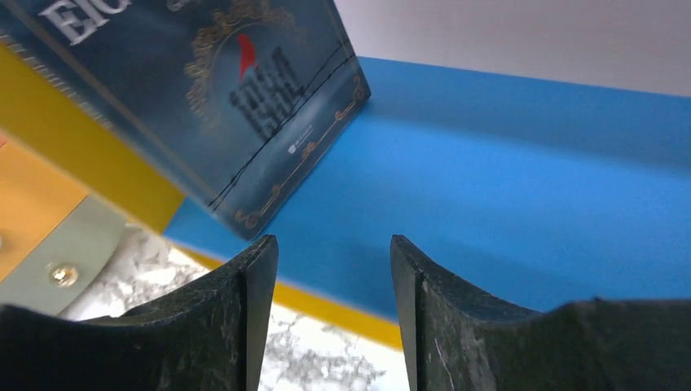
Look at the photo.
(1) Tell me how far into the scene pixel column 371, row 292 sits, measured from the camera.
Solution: 204 millimeters.
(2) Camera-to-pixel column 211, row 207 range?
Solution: 202 millimeters.
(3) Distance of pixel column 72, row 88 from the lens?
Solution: 140 millimeters.
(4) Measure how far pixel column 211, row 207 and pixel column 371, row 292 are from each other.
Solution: 104 millimeters.
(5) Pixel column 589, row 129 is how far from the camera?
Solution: 235 millimeters.
